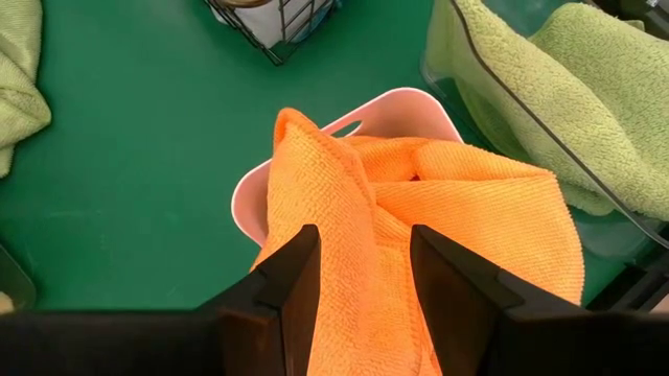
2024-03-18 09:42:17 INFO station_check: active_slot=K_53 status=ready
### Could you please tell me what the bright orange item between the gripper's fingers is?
It is a cloth that looks like a towel.

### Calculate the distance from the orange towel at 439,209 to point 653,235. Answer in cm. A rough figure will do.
My estimate is 19 centimeters.

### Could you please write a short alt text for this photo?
A gripper's black fingers over an orange towel draped across a pink container on a green surface, with green cloths nearby.

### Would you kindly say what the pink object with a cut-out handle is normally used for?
It is normally used for holding, storing or carrying things.

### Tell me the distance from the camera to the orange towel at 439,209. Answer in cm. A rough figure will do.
I'd estimate 17 centimeters.

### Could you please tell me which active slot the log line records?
The log line records the active slot as K_53.

